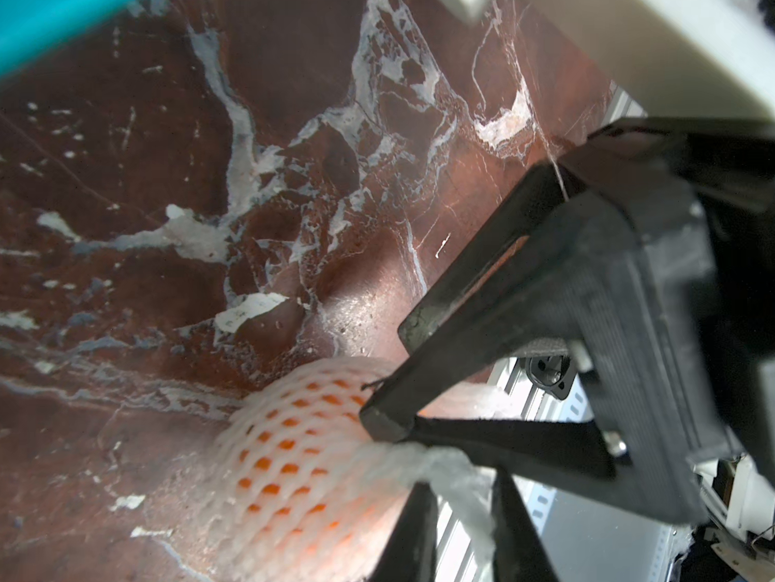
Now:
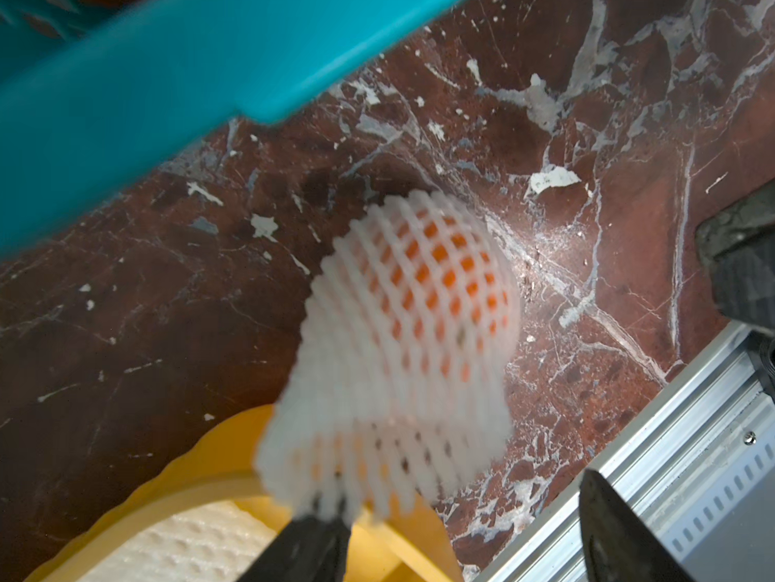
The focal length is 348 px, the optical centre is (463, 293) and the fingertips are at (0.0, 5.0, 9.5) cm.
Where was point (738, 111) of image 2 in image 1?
[440, 179]
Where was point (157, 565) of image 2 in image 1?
out of view
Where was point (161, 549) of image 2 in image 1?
out of view
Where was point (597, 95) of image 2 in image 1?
[274, 205]
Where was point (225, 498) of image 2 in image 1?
out of view
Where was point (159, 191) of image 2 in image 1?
out of view
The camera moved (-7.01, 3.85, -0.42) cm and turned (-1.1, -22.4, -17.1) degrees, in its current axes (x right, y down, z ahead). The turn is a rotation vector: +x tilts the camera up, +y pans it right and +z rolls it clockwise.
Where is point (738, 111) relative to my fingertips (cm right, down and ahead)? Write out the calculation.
Same point in image 1: (440, 179)
Lens distortion: small
Without the rotation = (440, 179) rotated by (1.1, 22.4, 17.1) degrees = (618, 182)
Disparity in x = 618 − 738 = -120 px
Pixels from centre = 618 − 463 = 155 px
Depth = (focal length × move right − pixels from centre × move ahead) ÷ disparity = (348 × (-7.01) − 155 × (-0.42)) ÷ (-120) = (-2439.48 − (-65.1)) ÷ (-120) = -2374.38 ÷ (-120) = 19.8 cm
Right of the camera ≈ 15.6 cm
Down from the camera ≈ -9.7 cm
Offset = (right, down, depth) − fingertips = (15.6, -9.7, 19.8) − (0.0, 5.0, 9.5) = (15.6, -14.7, 10.3) cm
Between the fingers? no
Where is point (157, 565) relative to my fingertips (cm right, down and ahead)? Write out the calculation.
Same point in image 1: out of view, so can't triangulate
Depth by eye ≈ 12.3 cm
Right of the camera ≈ -10.9 cm
Down from the camera ≈ 9.0 cm
Offset = (right, down, depth) − fingertips = (-10.9, 9.0, 12.3) − (0.0, 5.0, 9.5) = (-10.9, 4.0, 2.8) cm
Between the fingers? no
